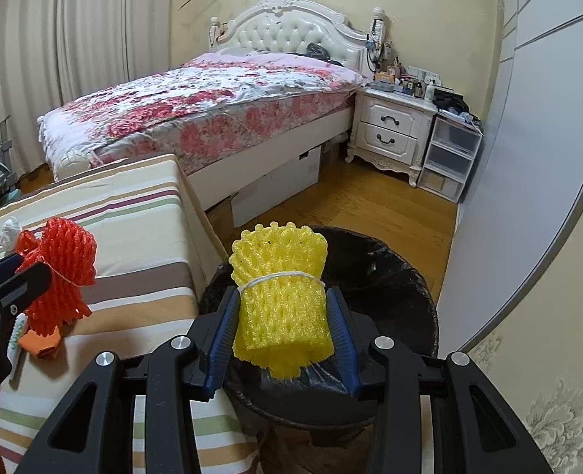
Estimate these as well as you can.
- viewer distance to pixel (x=410, y=119): 1.36 m.
- pixel (x=160, y=69) range from camera: 2.35 m.
- pixel (x=349, y=11) camera distance: 1.43 m.
- camera range to pixel (x=453, y=126): 1.27 m.
- pixel (x=312, y=106) distance from lens: 1.16 m.
- distance to pixel (x=212, y=12) minus distance to pixel (x=115, y=226): 1.76 m.
